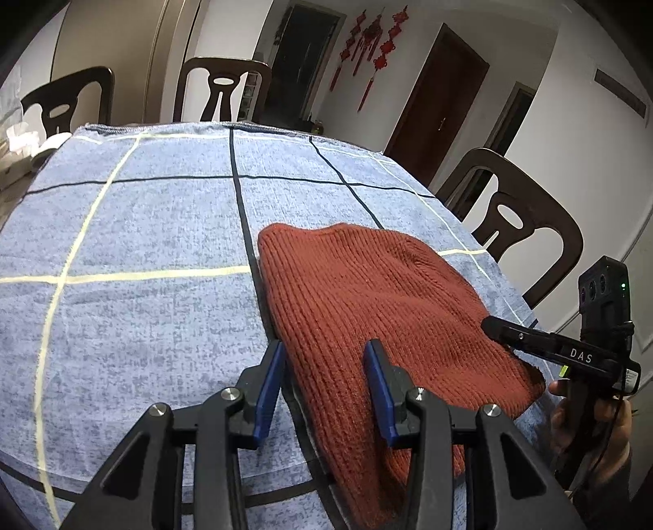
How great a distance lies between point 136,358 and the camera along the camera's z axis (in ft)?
0.366

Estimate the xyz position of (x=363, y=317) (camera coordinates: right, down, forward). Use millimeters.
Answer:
(23, 21, 140)

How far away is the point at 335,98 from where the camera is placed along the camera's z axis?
254.9 centimetres

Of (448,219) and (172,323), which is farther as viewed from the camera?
(448,219)

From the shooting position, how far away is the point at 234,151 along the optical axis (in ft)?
1.067

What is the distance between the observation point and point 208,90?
78.5 centimetres

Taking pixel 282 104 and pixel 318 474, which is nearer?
pixel 318 474

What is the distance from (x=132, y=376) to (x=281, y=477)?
97 mm

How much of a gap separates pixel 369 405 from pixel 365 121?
2.728 meters

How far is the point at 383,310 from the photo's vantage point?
0.489ft

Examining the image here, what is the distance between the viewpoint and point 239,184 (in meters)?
0.265

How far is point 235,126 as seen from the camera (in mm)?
375

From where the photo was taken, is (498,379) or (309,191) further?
(309,191)

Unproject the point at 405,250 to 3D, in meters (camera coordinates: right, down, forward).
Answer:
(0.073, -0.026, 0.210)

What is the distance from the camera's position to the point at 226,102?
80.3 cm

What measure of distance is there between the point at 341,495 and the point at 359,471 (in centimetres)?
3.0

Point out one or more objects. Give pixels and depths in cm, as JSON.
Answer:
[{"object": "rust-red knit garment", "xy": [367, 294], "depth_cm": 15.9}, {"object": "blue checked tablecloth", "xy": [143, 244], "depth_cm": 16.7}]

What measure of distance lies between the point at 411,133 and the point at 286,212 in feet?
8.512
